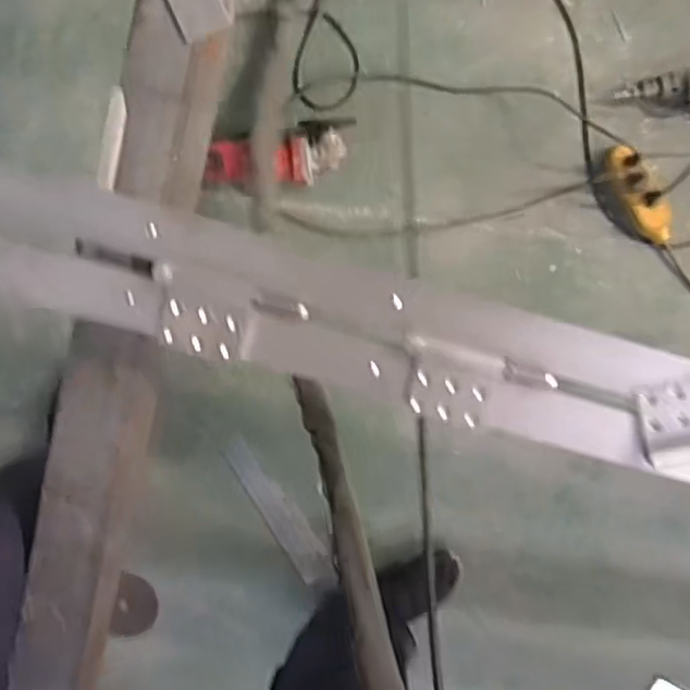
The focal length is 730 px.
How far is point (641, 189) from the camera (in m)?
1.168
